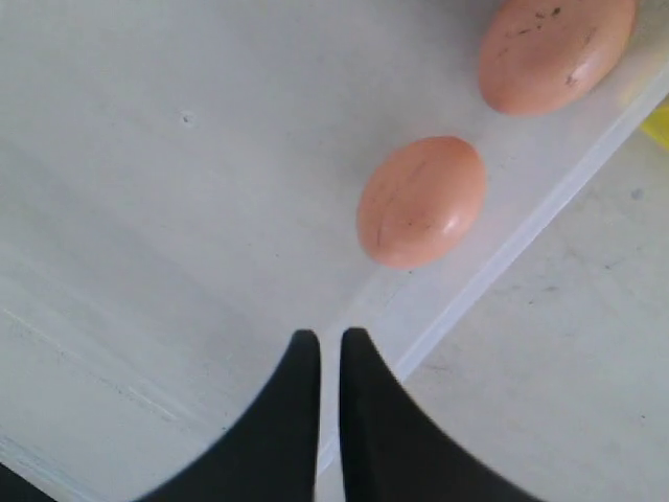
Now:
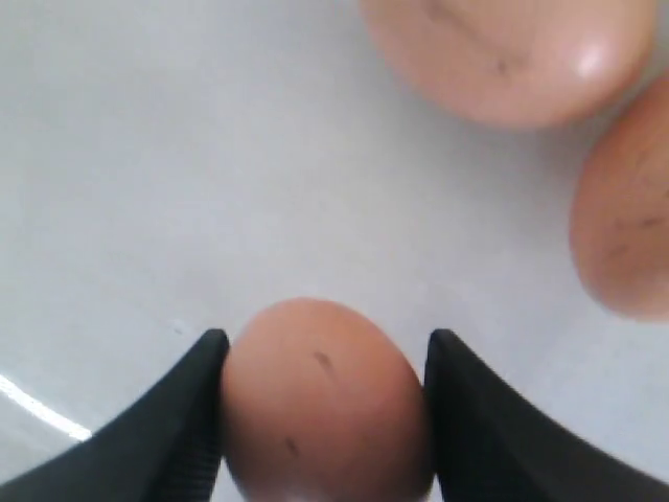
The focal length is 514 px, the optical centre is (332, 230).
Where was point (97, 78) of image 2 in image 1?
out of view
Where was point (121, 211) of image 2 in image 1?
[198, 67]
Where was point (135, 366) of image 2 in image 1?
[186, 192]
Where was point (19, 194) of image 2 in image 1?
[122, 46]
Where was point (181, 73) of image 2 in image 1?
out of view
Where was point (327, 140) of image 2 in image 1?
[354, 25]
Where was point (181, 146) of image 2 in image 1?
[251, 21]
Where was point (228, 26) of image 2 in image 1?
out of view
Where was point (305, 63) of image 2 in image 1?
out of view
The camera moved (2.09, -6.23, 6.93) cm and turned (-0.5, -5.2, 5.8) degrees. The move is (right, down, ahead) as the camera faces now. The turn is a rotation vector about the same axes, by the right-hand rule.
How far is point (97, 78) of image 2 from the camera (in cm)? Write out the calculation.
Same point in image 1: out of view, so can't triangulate
Depth by eye ≈ 14.6 cm
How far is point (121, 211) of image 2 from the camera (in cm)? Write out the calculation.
Same point in image 1: (198, 67)
Lens distortion: small
Without the rotation = (198, 67) rotated by (0.5, 5.2, -5.8) degrees = (231, 77)
Disparity in y = 77 − 211 = -134 px
Pixels from centre = 77 − 230 = -153 px
Depth = (focal length × move down − pixels from centre × move ahead) / disparity = (514 × (-6.23) − (-153) × 6.93) / (-134) = (-3202.22 − (-1060.29)) / (-134) = -2141.93 / (-134) = 16.0 cm
